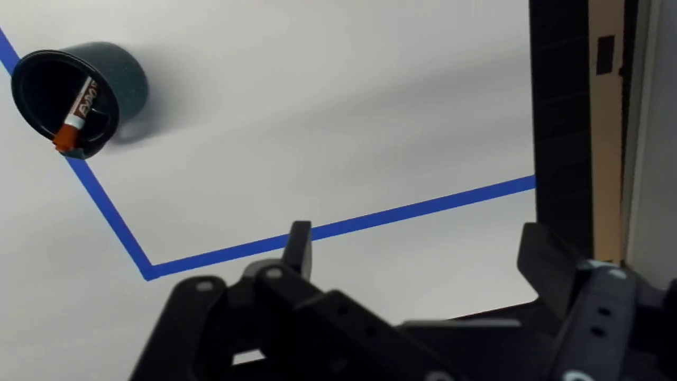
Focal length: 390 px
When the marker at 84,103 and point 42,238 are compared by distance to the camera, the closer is the marker at 84,103.
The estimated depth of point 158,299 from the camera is 65.4 centimetres.
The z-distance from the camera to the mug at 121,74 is 42.5 centimetres.
